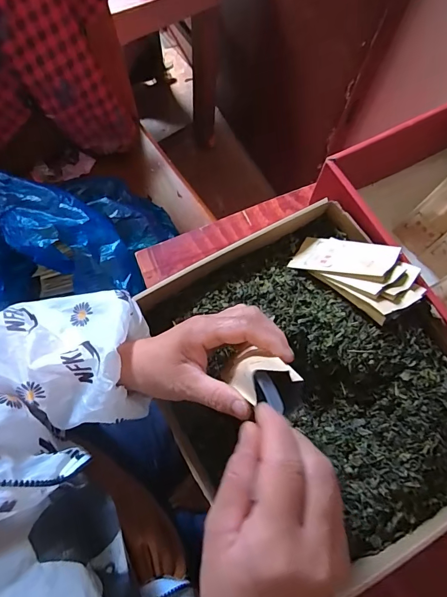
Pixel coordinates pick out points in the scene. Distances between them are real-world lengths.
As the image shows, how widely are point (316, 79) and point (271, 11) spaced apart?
191 mm

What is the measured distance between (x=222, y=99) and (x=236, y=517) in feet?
4.015

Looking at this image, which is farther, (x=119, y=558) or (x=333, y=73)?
(x=333, y=73)

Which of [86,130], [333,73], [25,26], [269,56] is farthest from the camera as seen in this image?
[269,56]

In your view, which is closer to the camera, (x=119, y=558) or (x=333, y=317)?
(x=119, y=558)

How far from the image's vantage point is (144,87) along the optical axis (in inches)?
55.06

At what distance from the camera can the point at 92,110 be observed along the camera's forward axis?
59.9 cm

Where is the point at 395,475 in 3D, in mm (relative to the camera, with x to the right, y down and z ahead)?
(155, 160, 342)

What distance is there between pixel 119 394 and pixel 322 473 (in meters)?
0.176

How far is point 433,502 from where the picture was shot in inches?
13.78

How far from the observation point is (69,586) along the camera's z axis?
0.232 metres

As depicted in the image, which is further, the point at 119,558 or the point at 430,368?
the point at 430,368

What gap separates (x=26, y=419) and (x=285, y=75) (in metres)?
1.019

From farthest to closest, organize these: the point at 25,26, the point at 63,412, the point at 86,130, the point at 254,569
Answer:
the point at 86,130 → the point at 25,26 → the point at 63,412 → the point at 254,569

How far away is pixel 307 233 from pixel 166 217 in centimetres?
27.2

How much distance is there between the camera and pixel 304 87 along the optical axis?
0.954m

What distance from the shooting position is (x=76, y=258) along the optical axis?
47.4 cm

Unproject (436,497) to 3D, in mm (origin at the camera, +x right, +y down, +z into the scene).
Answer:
(196, 183, 349)

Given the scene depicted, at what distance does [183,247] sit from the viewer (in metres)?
0.500

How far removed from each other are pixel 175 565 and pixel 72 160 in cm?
68.2

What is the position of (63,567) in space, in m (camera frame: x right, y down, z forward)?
(-0.102, 0.171, 0.238)

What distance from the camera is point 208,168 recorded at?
1.300 metres

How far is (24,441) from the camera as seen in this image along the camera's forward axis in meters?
0.286
